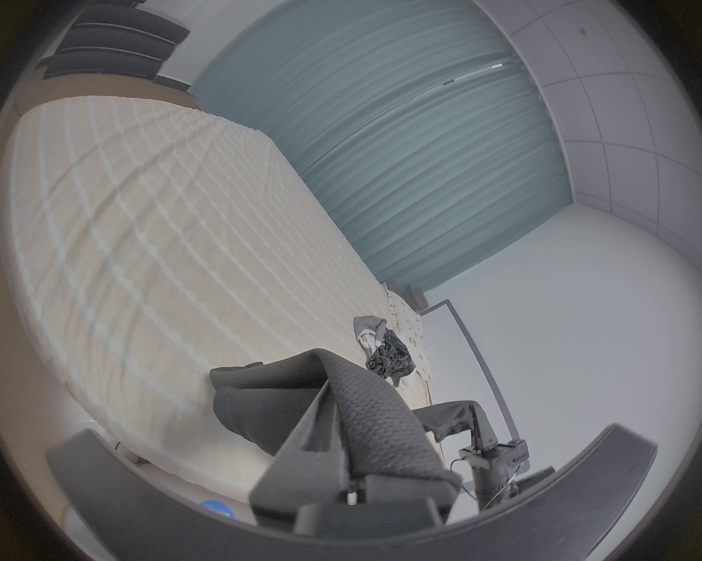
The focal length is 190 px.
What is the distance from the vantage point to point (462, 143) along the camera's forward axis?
126.3 cm

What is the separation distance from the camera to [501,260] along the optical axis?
160.5cm

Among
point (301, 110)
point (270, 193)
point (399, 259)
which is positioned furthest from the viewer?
point (399, 259)

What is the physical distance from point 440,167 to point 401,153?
35.9 cm

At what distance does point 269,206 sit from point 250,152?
1.211ft

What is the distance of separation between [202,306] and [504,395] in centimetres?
142.5

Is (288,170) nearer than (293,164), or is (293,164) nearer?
(288,170)

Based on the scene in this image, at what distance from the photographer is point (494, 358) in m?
1.026

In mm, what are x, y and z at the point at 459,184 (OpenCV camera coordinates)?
(981, -860, 1449)

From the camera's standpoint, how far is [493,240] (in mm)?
1677

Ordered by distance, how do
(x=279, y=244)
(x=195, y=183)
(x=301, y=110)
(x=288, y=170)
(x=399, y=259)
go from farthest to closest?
(x=399, y=259), (x=301, y=110), (x=288, y=170), (x=279, y=244), (x=195, y=183)

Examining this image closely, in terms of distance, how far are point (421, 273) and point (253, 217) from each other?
174.2 centimetres

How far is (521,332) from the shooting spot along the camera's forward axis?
3.332 feet

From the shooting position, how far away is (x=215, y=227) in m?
0.393

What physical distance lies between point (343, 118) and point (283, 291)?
5.040 ft

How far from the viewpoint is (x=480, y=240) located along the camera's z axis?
1689 mm

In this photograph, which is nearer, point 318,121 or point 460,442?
point 460,442

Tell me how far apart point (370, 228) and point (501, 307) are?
132.0cm

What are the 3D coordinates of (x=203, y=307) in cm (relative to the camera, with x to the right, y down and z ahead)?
(-26.3, 4.9, 28.9)

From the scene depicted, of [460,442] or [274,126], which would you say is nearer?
[460,442]

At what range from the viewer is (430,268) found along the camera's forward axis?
6.188 feet

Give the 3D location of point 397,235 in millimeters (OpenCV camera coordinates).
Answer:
(448, -427, 1733)

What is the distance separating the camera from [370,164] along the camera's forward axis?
4.704 feet
